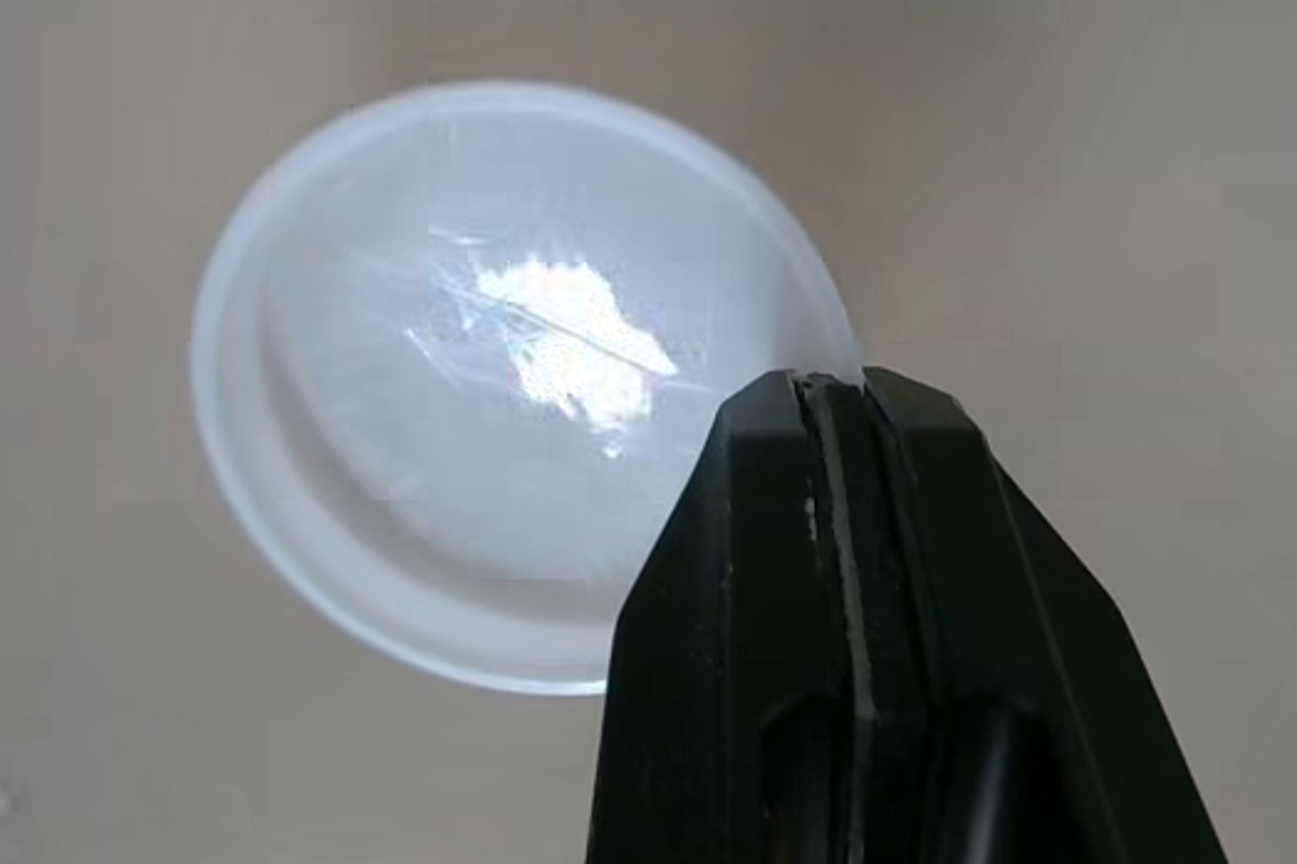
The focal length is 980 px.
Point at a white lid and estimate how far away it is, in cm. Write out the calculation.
Location: (483, 308)
Endpoints: (301, 591), (682, 128)
Size in the image = sqrt((682 - 301)**2 + (591 - 128)**2) = 600 px
Physical size ~ 6.6 cm
Depth = focal length * physical size / size in the image = 980 * 6.6 / 600 = 10.8 cm
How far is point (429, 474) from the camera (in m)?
0.11
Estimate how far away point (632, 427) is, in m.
0.11
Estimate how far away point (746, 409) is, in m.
0.08
